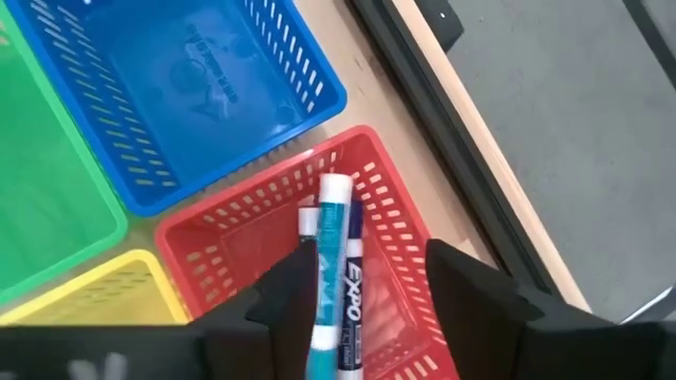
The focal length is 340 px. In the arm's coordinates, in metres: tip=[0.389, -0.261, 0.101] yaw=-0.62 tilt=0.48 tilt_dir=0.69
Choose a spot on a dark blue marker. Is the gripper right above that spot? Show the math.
Dark blue marker: pixel (353, 277)
Going straight down, the gripper lands at: (337, 240)
Error right in the picture ~ 0.010 m
Error up in the picture ~ -0.021 m
Picture right, in the arm's axes = (cos(yaw), sin(yaw)) = (cos(-0.62), sin(-0.62)) = (0.814, -0.581)
Picture up, in the arm's axes = (-sin(yaw), cos(yaw)) = (0.581, 0.814)
Move = error right * picture right + error up * picture up = 0.010 * (0.814, -0.581) + (-0.021) * (0.581, 0.814) = (-0.004, -0.023) m
New position = tip + move = (0.389, -0.261) + (-0.004, -0.023) = (0.385, -0.284) m
Length of the move = sqrt((-0.004)**2 + (-0.023)**2) = 0.023 m
Lined up (within 0.02 m)? 0.023 >= 0.02, so no
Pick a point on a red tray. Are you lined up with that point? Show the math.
Red tray: pixel (263, 238)
Going straight down, the gripper lands at: (337, 240)
Error right in the picture ~ -0.042 m
Error up in the picture ~ 0.001 m
Picture right, in the arm's axes = (cos(yaw), sin(yaw)) = (cos(-0.62), sin(-0.62)) = (0.814, -0.581)
Picture up, in the arm's axes = (-sin(yaw), cos(yaw)) = (0.581, 0.814)
Move = error right * picture right + error up * picture up = -0.042 * (0.814, -0.581) + 0.001 * (0.581, 0.814) = (-0.034, 0.025) m
New position = tip + move = (0.389, -0.261) + (-0.034, 0.025) = (0.355, -0.236) m
Length of the move = sqrt((-0.034)**2 + 0.025**2) = 0.042 m
Lined up (within 0.02 m)? 0.042 >= 0.02, so no
